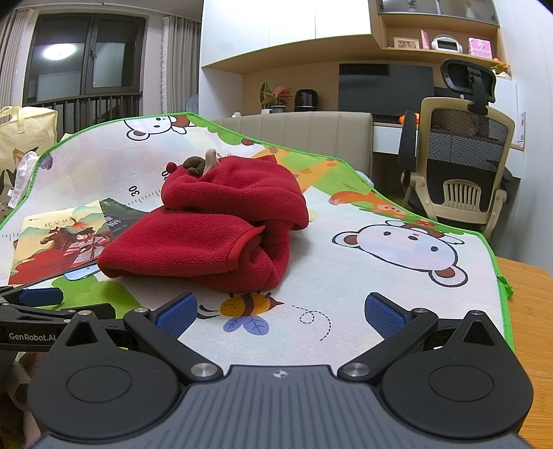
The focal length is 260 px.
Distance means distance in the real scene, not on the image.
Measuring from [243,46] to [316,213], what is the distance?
1.815 metres

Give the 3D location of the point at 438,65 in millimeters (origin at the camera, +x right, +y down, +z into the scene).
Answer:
(1135, -1223, 1293)

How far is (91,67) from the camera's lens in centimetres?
169.9

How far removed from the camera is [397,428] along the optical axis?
1.40 inches

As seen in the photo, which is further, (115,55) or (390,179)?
(115,55)

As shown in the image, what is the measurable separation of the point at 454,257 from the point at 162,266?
382 mm

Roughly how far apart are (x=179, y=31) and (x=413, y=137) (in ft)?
9.828

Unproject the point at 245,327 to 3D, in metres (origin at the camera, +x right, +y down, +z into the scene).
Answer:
(-0.030, 0.080, 0.211)

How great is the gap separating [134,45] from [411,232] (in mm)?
3330

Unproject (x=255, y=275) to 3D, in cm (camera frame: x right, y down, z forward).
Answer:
(-2.4, 3.9, 24.5)

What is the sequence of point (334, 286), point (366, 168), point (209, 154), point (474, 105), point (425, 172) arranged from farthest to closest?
point (366, 168)
point (425, 172)
point (474, 105)
point (209, 154)
point (334, 286)

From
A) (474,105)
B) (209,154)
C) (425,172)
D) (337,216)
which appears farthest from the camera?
(425,172)

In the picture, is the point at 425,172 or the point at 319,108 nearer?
the point at 425,172

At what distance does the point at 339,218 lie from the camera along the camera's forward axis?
0.502 m

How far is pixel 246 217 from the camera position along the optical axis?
10.98 inches

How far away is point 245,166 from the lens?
36.7 cm

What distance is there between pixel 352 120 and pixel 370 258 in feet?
4.034

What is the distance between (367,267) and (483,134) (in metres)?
0.977

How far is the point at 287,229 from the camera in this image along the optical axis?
31.2cm

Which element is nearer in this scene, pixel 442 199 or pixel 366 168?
pixel 442 199

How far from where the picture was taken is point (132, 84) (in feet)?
7.126

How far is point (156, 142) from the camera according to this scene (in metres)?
0.650

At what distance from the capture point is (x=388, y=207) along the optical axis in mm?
682
